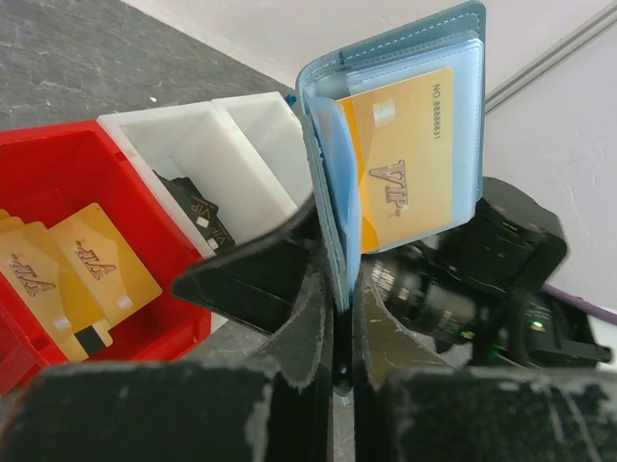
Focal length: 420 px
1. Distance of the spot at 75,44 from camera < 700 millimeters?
yep
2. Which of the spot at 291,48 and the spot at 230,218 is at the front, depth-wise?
the spot at 230,218
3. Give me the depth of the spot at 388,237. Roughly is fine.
roughly 203 millimeters
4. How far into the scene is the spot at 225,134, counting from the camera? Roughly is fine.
roughly 408 millimeters
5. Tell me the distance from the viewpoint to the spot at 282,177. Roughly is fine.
roughly 541 millimeters
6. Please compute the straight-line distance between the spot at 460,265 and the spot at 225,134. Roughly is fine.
roughly 260 millimeters
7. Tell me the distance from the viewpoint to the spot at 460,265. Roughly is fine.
roughly 250 millimeters
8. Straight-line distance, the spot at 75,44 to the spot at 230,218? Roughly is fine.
roughly 236 millimeters
